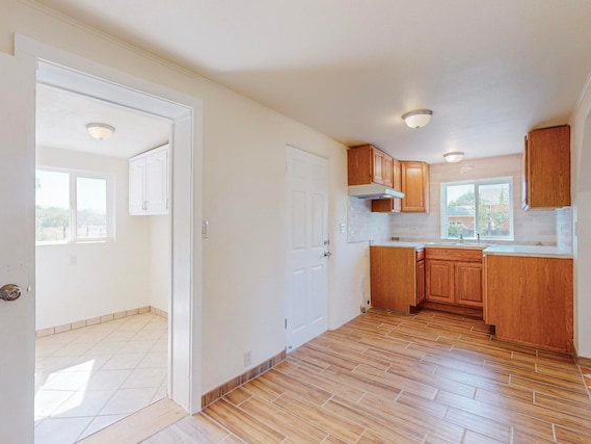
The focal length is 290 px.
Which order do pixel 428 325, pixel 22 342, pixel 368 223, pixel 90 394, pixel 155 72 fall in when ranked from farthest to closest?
pixel 368 223 → pixel 428 325 → pixel 90 394 → pixel 155 72 → pixel 22 342

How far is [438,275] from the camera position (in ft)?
13.9

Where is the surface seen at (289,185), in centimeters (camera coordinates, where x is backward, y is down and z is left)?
(-294, -36, 6)

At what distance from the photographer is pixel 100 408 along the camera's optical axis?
2.09 metres

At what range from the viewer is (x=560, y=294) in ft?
9.34

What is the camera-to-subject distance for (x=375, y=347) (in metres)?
3.00

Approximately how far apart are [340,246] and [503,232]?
104 inches

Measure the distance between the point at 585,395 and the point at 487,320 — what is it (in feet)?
3.87

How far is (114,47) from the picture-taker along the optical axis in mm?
1647

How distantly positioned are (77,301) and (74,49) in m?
3.25

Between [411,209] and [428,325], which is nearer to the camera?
[428,325]

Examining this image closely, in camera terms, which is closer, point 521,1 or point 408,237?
point 521,1

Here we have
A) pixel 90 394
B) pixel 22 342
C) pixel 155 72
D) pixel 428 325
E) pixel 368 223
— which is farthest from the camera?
pixel 368 223

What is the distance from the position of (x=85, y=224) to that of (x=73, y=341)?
4.74ft

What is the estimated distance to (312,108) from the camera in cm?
261

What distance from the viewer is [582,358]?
2553 mm

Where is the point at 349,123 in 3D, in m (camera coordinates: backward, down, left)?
(-2.96, -1.00, -0.55)

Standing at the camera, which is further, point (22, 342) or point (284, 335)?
point (284, 335)

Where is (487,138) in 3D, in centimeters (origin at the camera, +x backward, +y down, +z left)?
(-341, -98, -227)

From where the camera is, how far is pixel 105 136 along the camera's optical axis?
285 cm

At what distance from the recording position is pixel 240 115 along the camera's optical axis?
2.36m

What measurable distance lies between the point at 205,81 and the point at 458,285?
13.1 ft

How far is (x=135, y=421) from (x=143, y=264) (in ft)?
8.85
